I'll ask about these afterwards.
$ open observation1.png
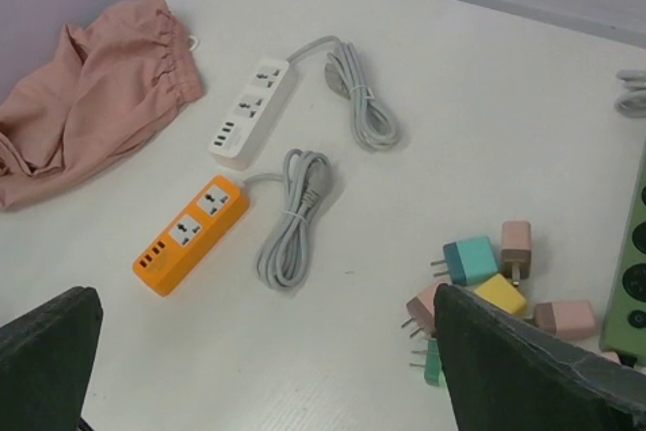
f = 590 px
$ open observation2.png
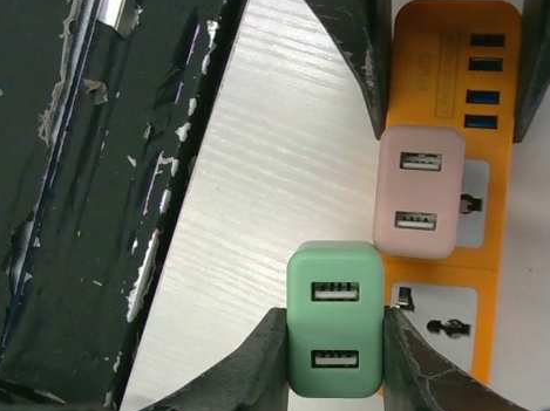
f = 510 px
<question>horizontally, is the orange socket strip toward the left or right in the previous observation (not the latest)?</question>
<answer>left</answer>
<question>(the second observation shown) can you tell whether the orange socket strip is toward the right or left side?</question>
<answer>right</answer>
